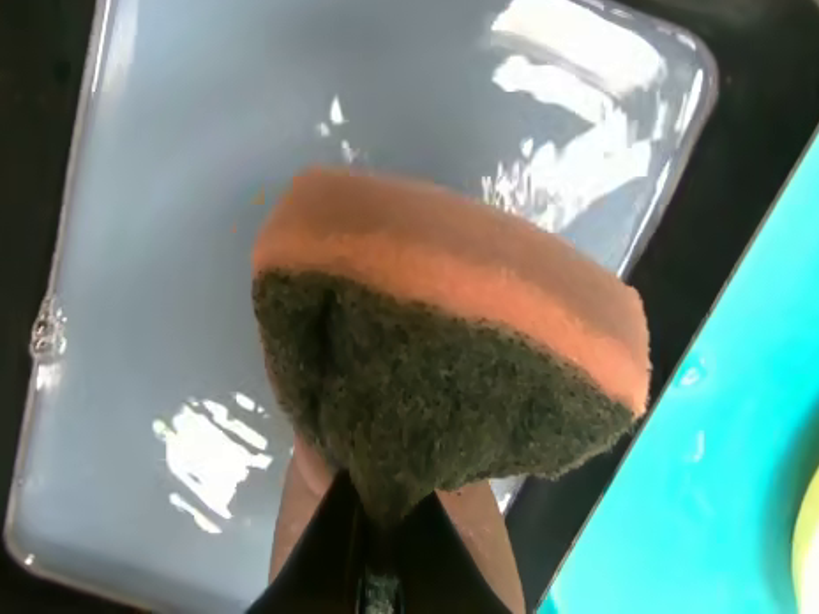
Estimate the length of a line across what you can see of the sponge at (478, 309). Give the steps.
Physical size ≈ 5.0 cm
Endpoints: (268, 372), (606, 271)
Size in pixels = √((606 − 268)² + (372 − 271)²) = 353 px
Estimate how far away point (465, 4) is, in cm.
15.3
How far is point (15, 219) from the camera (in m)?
0.164
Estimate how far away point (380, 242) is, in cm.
7.0
